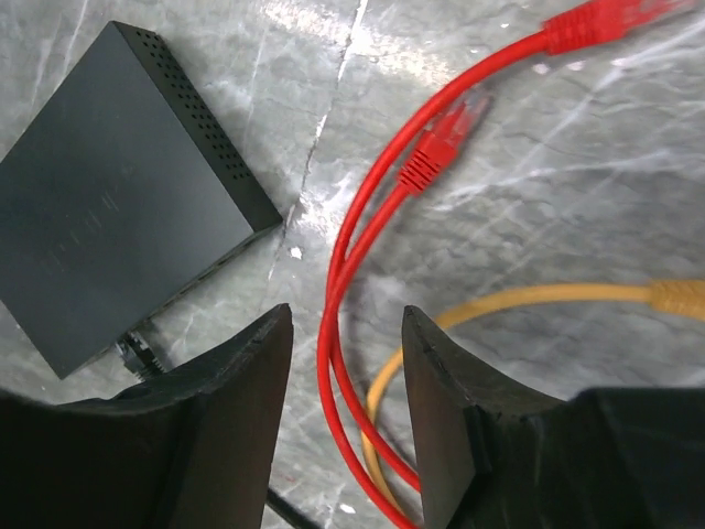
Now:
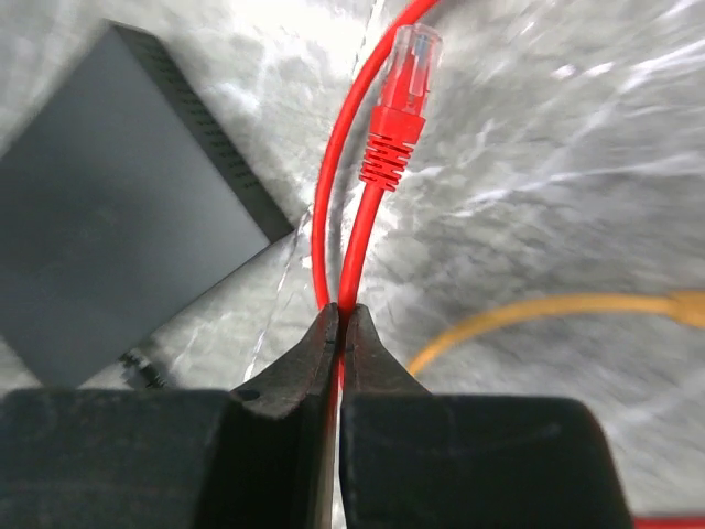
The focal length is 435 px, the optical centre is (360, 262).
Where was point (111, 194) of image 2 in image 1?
[113, 182]
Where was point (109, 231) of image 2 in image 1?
[110, 218]
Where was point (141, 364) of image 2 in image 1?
[140, 347]
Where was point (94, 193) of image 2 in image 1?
[97, 181]
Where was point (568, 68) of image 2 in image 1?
[542, 67]
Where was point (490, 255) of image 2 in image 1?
[469, 248]
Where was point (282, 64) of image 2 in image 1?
[273, 62]
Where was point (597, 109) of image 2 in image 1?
[572, 106]
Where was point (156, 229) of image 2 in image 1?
[153, 216]
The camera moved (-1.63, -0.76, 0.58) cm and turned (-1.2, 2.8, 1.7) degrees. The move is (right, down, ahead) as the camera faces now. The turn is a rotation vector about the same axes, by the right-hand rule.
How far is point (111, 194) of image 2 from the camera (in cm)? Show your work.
Match in image 1: (113, 182)
Lens distortion: small
Without the rotation = (113, 182) rotated by (1.2, -2.8, -1.7) degrees = (80, 178)
Parallax in x = 80 - 111 = -31 px
Pixels from centre = 80 - 360 = -280 px
Depth = (focal length × move right - pixels from centre × move ahead) / parallax = (435 × (-1.63) - (-280) × 0.58) / (-31) = (-709.05 - (-162.4)) / (-31) = -546.65 / (-31) = 17.6 cm
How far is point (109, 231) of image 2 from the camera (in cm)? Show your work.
Match in image 1: (110, 218)
Lens distortion: small
Without the rotation = (110, 218) rotated by (1.2, -2.8, -1.7) degrees = (79, 215)
Parallax in x = 79 - 109 = -30 px
Pixels from centre = 79 - 360 = -281 px
Depth = (focal length × move right - pixels from centre × move ahead) / parallax = (435 × (-1.63) - (-281) × 0.58) / (-30) = (-709.05 - (-162.98)) / (-30) = -546.07 / (-30) = 18.2 cm
